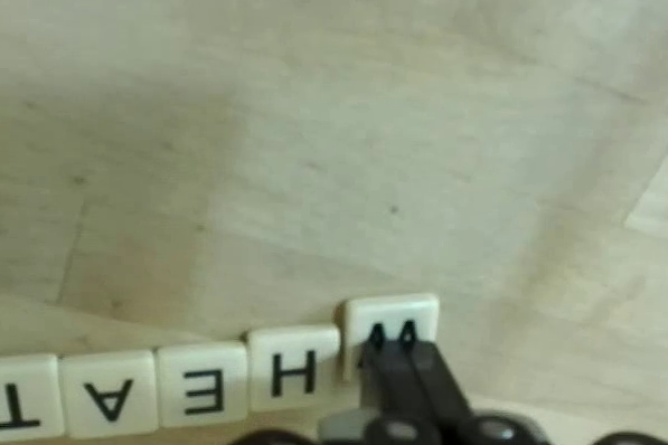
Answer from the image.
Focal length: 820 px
Question: Is the width of the pale block at (110,380) over 4 centimeters? Return a boolean.
Answer: False

Question: Is it left or right that the pale block at (110,380) needs to move in order to be horizontally centred in the image?
Answer: right

